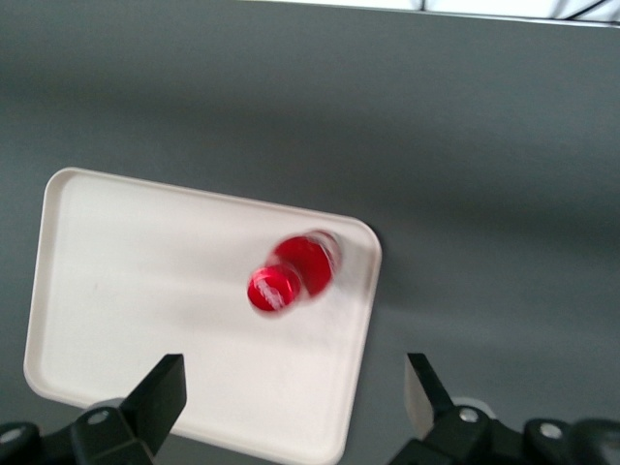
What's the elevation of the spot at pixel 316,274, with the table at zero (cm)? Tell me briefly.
Its height is 9.2 centimetres.
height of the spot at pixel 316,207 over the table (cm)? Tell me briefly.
Its height is 0.0 centimetres.
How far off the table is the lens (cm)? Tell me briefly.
The camera is at 38.9 centimetres.
